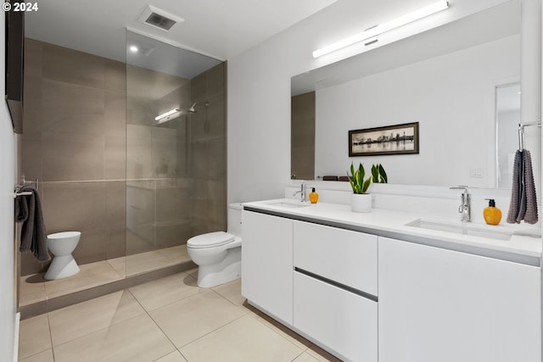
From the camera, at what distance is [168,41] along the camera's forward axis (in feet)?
9.19

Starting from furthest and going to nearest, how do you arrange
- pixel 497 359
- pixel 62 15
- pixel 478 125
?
pixel 62 15 → pixel 478 125 → pixel 497 359

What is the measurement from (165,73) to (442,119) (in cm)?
258

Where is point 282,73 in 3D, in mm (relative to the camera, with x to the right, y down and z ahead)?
(101, -1031, 2566)

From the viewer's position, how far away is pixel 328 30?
86.5 inches

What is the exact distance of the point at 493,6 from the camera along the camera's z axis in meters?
1.44

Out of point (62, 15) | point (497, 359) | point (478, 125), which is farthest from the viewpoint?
point (62, 15)

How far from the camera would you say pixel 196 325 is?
1.93 m

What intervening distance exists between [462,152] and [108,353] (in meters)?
2.41

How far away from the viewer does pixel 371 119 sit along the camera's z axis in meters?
1.93

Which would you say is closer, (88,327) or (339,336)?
(339,336)

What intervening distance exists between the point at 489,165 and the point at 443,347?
0.96m

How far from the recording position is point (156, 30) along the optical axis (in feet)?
8.48

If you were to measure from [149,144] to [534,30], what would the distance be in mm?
2961

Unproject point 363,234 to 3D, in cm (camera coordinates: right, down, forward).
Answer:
(48, 28, 140)

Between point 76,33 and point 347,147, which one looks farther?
point 76,33

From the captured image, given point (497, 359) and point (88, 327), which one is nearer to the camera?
point (497, 359)

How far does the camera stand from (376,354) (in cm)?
135

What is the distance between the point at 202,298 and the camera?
7.60 feet

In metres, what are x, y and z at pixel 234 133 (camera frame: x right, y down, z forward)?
(-0.44, -0.56, 3.16)

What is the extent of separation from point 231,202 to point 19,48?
2432 millimetres

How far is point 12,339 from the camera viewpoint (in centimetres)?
136

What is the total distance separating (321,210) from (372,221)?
430 mm
